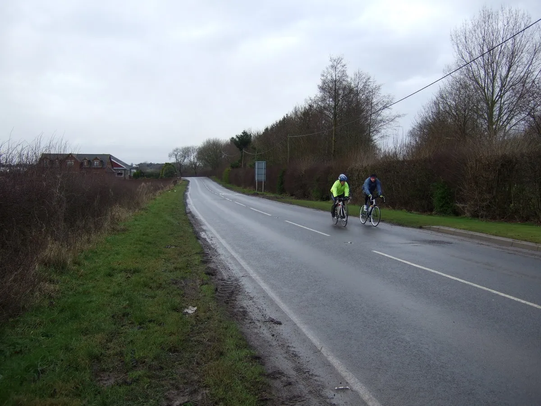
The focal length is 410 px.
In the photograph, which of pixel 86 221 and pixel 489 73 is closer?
pixel 86 221

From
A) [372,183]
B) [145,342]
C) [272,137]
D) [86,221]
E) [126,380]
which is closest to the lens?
[126,380]

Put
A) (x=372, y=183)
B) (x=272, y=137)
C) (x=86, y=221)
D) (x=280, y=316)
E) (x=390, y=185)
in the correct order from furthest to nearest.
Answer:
(x=272, y=137), (x=390, y=185), (x=372, y=183), (x=86, y=221), (x=280, y=316)

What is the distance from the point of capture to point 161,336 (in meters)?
4.67

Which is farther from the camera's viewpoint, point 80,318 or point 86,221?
point 86,221

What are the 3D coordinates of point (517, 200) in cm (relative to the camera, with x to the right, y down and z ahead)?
(981, -10, 1614)

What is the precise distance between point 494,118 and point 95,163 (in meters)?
40.0

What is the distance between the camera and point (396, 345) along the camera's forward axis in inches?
179

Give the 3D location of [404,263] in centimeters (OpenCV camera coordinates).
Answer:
(289, 131, 878)

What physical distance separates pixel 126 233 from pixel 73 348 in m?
9.02

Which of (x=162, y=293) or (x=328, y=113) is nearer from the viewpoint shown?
(x=162, y=293)

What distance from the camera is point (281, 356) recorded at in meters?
4.35

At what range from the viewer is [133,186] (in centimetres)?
2891

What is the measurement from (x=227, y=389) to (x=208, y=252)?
723 centimetres

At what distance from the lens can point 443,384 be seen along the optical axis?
3.67 meters

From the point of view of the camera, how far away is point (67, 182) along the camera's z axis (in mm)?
11812

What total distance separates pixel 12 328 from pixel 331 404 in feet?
12.1

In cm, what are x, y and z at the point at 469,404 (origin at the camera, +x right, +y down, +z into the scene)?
(163, 165, 334)

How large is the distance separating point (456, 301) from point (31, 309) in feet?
19.4

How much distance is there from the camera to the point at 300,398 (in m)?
3.49

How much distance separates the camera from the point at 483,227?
1431 cm

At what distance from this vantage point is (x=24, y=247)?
7.25 m

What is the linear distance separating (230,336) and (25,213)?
5437 millimetres
